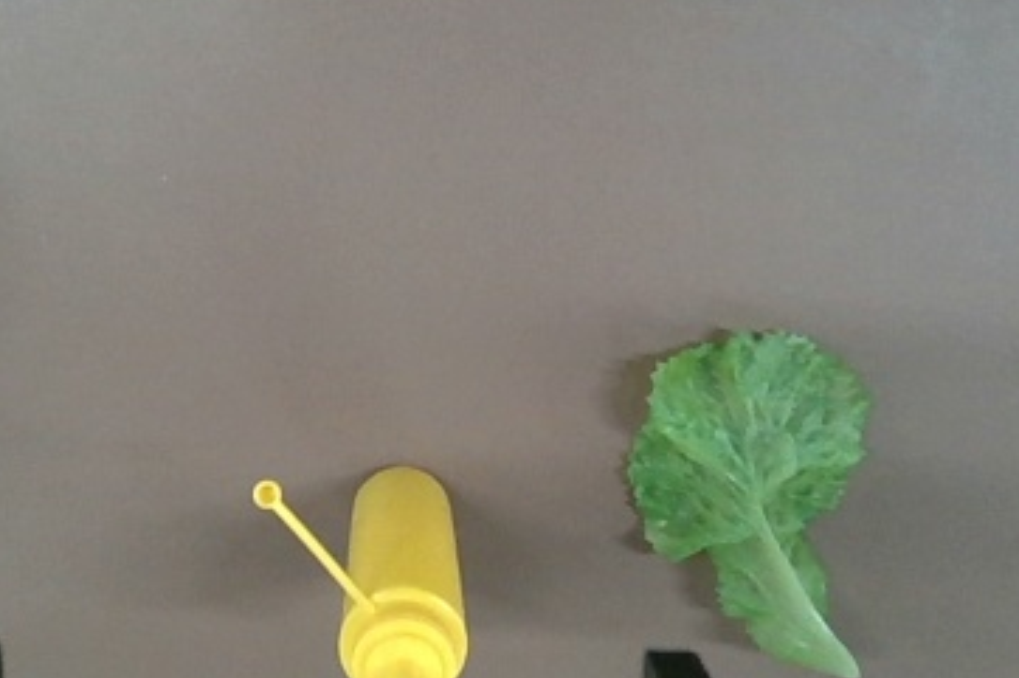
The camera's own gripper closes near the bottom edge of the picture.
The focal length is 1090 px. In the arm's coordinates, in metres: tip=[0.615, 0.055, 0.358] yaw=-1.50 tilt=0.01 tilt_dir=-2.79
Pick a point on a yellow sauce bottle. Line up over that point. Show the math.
Yellow sauce bottle: pixel (406, 645)
Where the gripper would land: (371, 306)
Gap right in the image ~ 0.014 m
Gap up in the image ~ -0.099 m
Image right, in the arm's axes = (cos(yaw), sin(yaw)) = (cos(-1.50), sin(-1.50)) = (0.071, -0.997)
Image up, in the arm's axes = (-sin(yaw), cos(yaw)) = (0.997, 0.071)
Move = gap right * image right + gap up * image up = 0.014 * (0.071, -0.997) + (-0.099) * (0.997, 0.071) = (-0.098, -0.021) m
Target = tip + move = (0.615, 0.055) + (-0.098, -0.021) = (0.517, 0.034) m
Length of the move = sqrt((-0.098)**2 + (-0.021)**2) = 0.100 m
Lined up already (within 0.02 m)? 0.100 >= 0.02, so no
